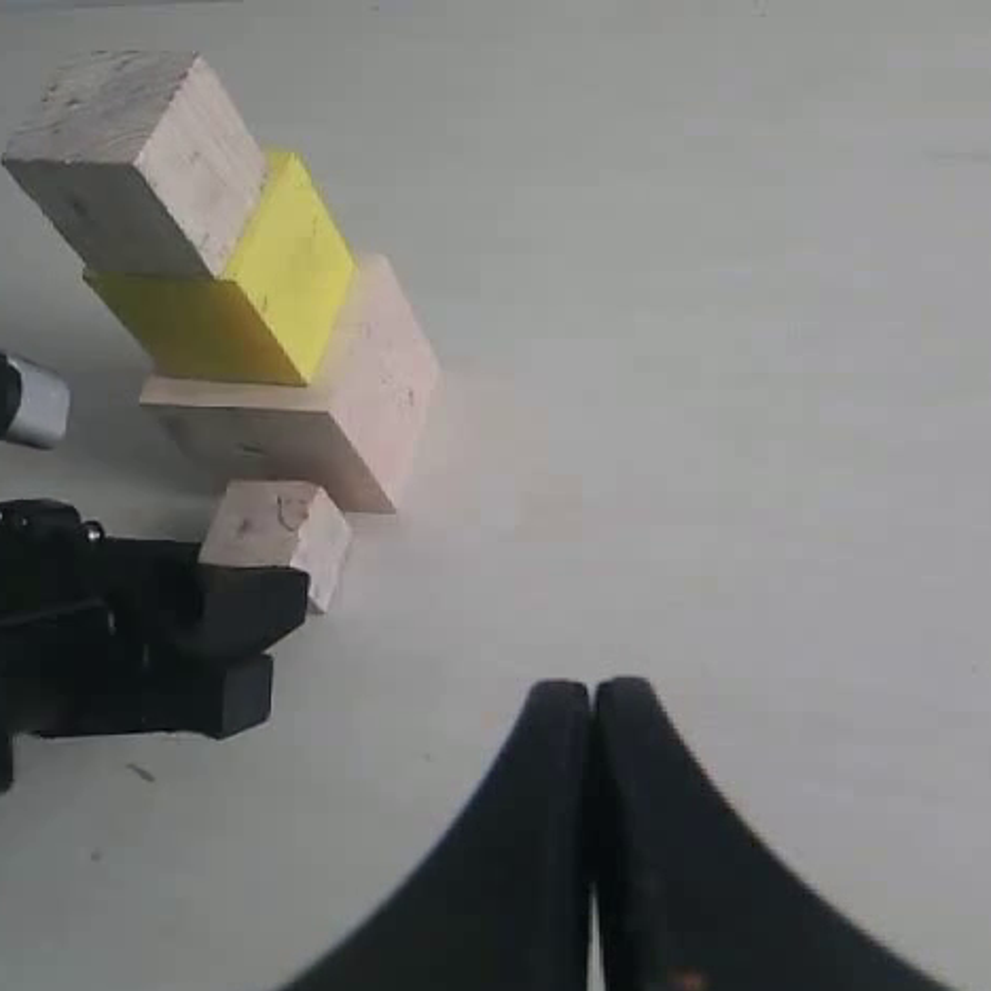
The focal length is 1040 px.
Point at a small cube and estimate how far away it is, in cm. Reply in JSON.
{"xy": [274, 524], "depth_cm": 41.6}
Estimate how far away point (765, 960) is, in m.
0.07
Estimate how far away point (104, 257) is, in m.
0.34
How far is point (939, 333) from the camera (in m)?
0.44
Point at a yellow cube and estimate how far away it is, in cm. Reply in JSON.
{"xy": [255, 322], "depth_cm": 35.8}
